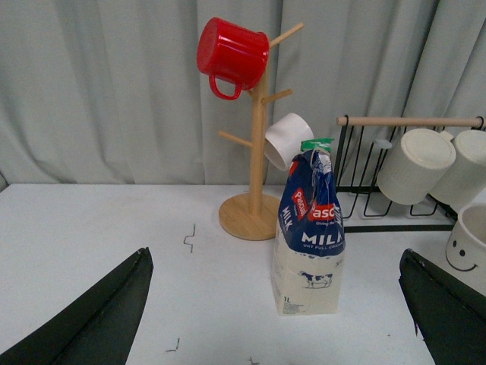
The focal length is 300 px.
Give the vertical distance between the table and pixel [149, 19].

30.9 cm

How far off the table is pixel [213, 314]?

0.0 cm

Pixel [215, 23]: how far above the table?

30.9 cm

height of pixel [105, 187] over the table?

0.0 cm

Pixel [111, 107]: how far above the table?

17.4 cm

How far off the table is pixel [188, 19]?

30.9 cm

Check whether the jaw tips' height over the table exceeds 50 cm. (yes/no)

No

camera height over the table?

32.8 cm

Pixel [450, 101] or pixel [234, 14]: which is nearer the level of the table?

Pixel [450, 101]

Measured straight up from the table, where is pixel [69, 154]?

8.3 cm

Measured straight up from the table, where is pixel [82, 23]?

30.3 cm

